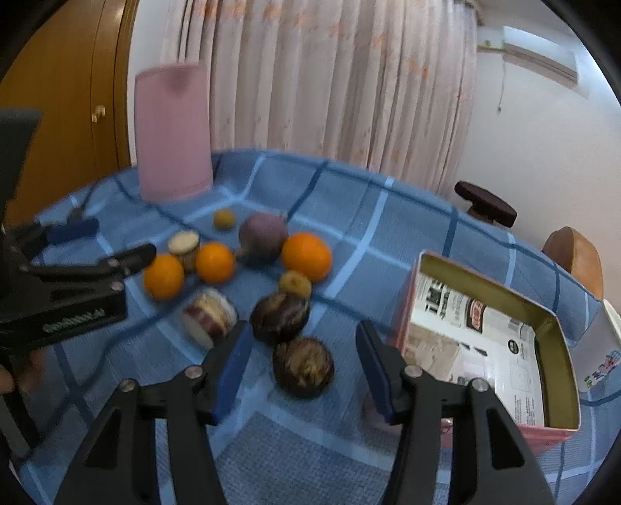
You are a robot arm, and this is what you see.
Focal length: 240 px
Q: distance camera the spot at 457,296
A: 8 in.
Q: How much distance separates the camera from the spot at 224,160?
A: 16 in.
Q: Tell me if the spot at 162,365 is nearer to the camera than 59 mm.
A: No.
